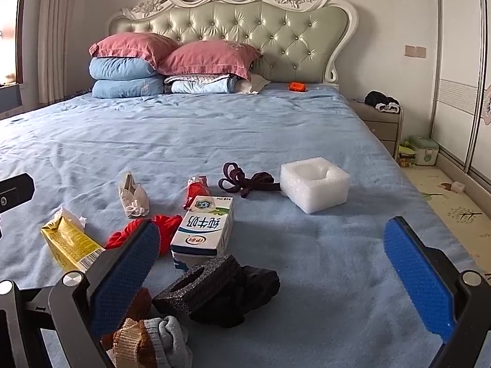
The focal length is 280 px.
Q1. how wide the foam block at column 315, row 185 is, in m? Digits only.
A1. 0.111

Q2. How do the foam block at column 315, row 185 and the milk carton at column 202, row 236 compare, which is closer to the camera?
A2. milk carton

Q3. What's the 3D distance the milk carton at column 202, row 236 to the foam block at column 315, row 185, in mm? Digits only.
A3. 186

